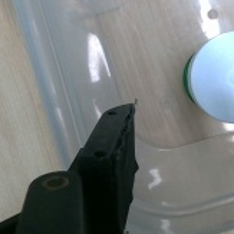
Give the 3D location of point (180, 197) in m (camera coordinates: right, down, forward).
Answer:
(0.040, 0.051, 0.196)

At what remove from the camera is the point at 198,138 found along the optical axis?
18.9cm

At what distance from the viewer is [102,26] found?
19.0 centimetres

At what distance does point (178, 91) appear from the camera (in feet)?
0.61

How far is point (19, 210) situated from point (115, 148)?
0.505 feet

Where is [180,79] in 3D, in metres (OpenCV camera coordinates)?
(0.039, -0.023, 0.186)

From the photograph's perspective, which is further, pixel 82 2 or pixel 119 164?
pixel 82 2

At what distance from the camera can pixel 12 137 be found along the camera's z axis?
207 millimetres

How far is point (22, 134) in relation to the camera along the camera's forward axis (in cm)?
20.5

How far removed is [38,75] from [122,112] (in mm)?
111

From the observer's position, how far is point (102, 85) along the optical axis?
19.4 centimetres

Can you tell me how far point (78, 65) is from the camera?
0.20m

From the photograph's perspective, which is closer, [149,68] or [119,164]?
[119,164]

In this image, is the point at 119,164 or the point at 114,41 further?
the point at 114,41

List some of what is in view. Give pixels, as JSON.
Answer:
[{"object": "clear plastic bin", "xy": [53, 102]}]

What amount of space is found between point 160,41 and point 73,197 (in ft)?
0.45

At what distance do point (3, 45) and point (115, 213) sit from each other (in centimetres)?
15.6

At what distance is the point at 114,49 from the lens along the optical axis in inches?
7.48
